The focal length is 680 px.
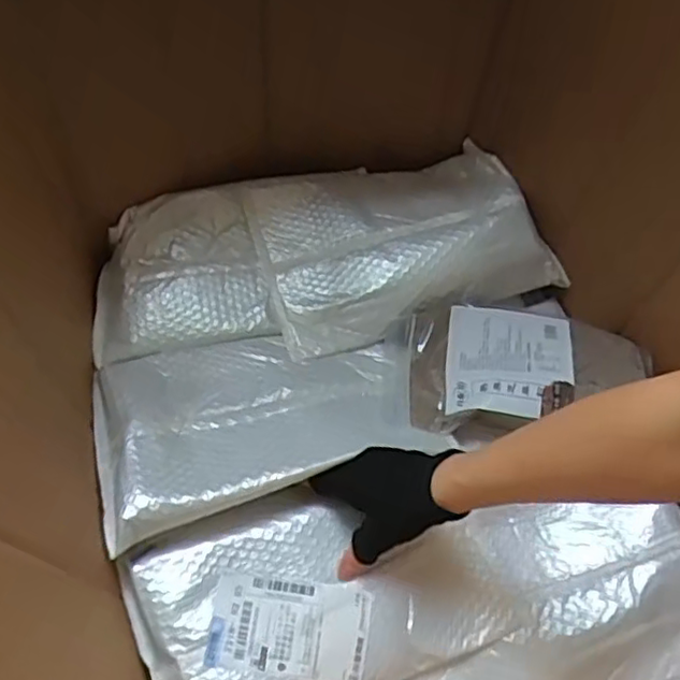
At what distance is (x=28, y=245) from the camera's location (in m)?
0.600

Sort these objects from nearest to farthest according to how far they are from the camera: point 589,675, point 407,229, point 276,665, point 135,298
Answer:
point 276,665
point 589,675
point 135,298
point 407,229

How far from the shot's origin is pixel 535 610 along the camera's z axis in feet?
2.007

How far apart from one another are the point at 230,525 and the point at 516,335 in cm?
33.0

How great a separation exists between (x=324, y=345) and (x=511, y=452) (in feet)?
0.921

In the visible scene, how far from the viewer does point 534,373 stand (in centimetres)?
65.5

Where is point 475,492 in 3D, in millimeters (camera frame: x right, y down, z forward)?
(96, 109, 488)

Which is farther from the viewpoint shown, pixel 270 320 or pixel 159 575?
pixel 270 320

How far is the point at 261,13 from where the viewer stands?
24.76 inches

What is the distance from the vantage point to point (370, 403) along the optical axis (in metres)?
0.659

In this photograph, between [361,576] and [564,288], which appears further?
[564,288]

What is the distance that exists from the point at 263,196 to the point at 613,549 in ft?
1.624

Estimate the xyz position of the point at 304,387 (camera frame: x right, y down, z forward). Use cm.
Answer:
(-3.4, 4.6, 65.8)

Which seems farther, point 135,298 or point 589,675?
point 135,298

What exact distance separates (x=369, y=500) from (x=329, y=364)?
0.518 feet

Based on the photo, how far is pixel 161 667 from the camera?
53.6 cm

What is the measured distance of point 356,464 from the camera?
58.7cm

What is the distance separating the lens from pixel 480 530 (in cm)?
64.9

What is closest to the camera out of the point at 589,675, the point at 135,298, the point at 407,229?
the point at 589,675

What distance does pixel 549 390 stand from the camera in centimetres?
63.9

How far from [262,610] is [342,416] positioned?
0.184 metres

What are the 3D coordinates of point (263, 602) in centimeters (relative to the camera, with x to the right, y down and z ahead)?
(-6.2, 21.4, 55.6)

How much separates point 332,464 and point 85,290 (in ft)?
0.944
